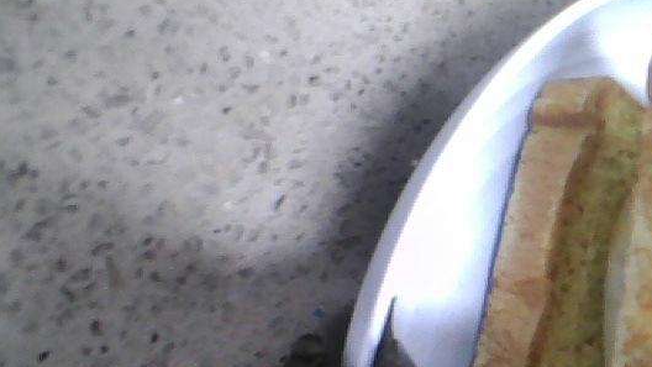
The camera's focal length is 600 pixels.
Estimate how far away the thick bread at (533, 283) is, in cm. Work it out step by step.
Actual size: about 2.5 cm
Endpoints: (493, 276), (601, 295)
Size in pixels = sqrt((601 - 493)^2 + (295 - 276)^2) = 110 px
Distance from the camera = focal length * actual size / size in pixels = 600 * 2.5 / 110 = 13.6 cm
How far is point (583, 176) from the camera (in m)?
0.143
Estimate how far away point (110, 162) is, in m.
0.112
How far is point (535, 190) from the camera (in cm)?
14.6
